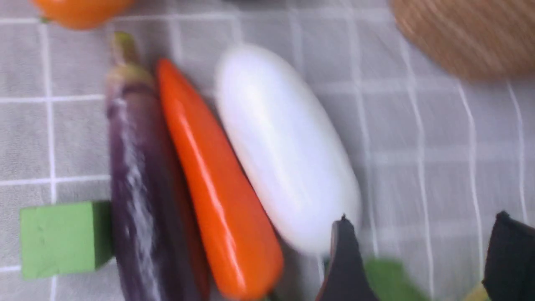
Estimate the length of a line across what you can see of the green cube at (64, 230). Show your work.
Real span ≈ 3.8 cm
Edges: (62, 203), (69, 273)
Span in pixels = √((69 − 62)² + (273 − 203)²) = 70 px
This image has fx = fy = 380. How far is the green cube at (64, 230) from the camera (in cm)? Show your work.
Depth = focal length × real span / span in pixels = 380 × 3.8 / 70 = 20.6 cm
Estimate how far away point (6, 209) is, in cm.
23.4
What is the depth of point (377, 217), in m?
0.277
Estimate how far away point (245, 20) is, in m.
0.285
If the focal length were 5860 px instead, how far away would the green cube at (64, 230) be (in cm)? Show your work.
Depth = focal length × real span / span in pixels = 5860 × 3.8 / 70 = 318.1 cm
